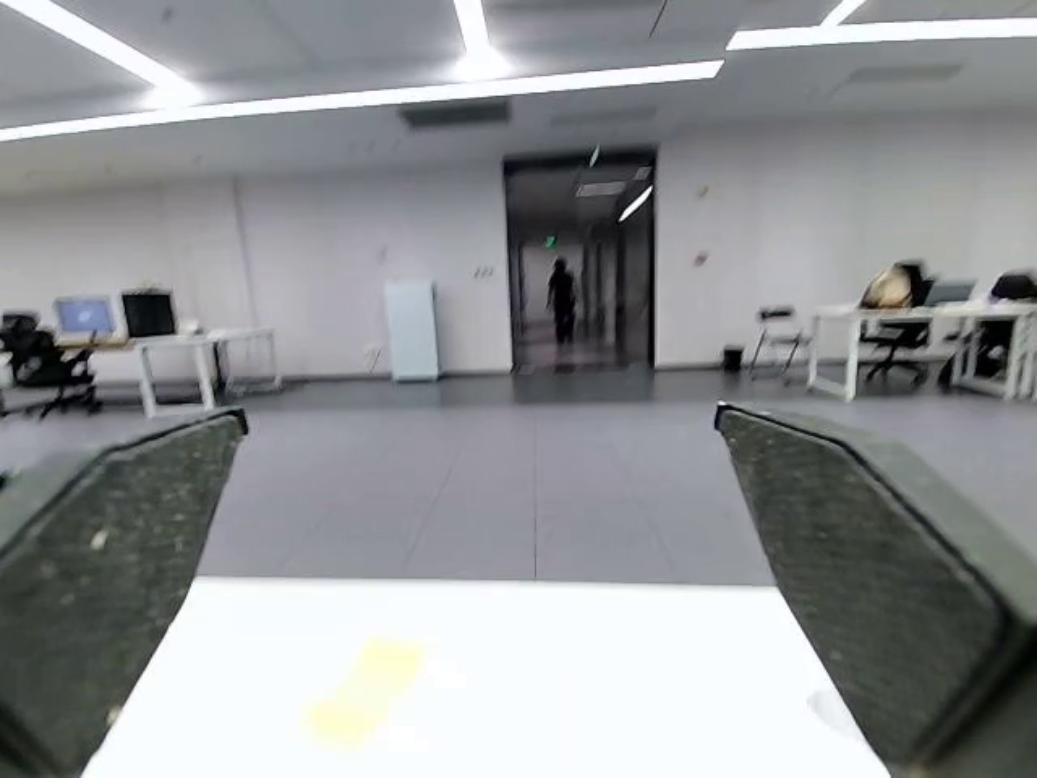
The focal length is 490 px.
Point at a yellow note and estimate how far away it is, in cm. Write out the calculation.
Position in the image: (354, 712)
Edges: (326, 741), (406, 643)
Size in pixels = √((406 − 326)² + (741 − 643)²) = 127 px
True size ≈ 8.8 cm
Depth = focal length × true size ÷ size in pixels = 490 × 8.8 ÷ 127 = 34.0 cm
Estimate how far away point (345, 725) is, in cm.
32.7
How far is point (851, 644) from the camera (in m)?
0.06
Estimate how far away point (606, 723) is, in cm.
32.3
